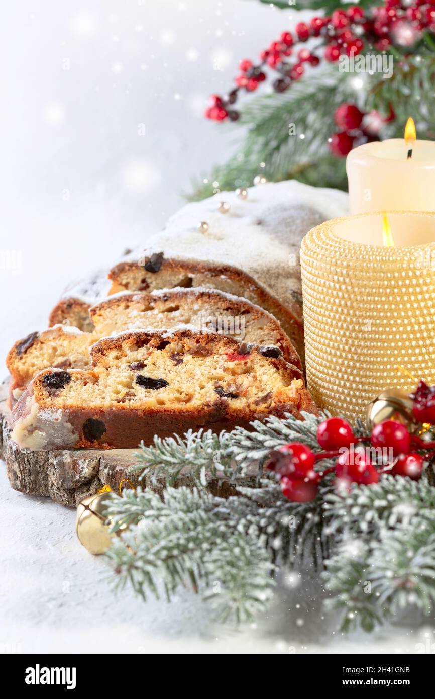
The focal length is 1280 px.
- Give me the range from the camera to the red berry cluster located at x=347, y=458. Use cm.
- 49.2 centimetres
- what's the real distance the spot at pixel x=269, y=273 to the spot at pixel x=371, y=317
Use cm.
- 11.3 centimetres
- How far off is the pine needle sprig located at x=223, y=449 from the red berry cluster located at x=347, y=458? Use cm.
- 6.2 centimetres
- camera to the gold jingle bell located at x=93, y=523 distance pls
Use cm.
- 53.3 centimetres
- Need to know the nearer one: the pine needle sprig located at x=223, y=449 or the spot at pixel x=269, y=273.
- the pine needle sprig located at x=223, y=449
